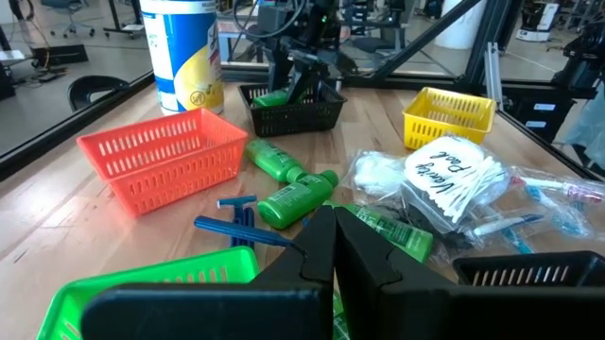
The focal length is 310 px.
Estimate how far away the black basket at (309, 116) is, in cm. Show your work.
Actual size ≈ 14.6 cm
Edges: (247, 110), (341, 108)
Size in pixels = sqrt((341 - 247)^2 + (110 - 108)^2) = 94 px
Distance from the camera = focal length * actual size / size in pixels = 310 * 14.6 / 94 = 48.1 cm
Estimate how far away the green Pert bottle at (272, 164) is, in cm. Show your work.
Actual size ≈ 3.4 cm
Edges: (267, 173), (282, 151)
Size in pixels = sqrt((282 - 267)^2 + (173 - 151)^2) = 27 px
Distance from the camera = focal length * actual size / size in pixels = 310 * 3.4 / 27 = 39.0 cm
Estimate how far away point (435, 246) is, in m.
0.284
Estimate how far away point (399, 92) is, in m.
0.707
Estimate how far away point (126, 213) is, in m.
0.318
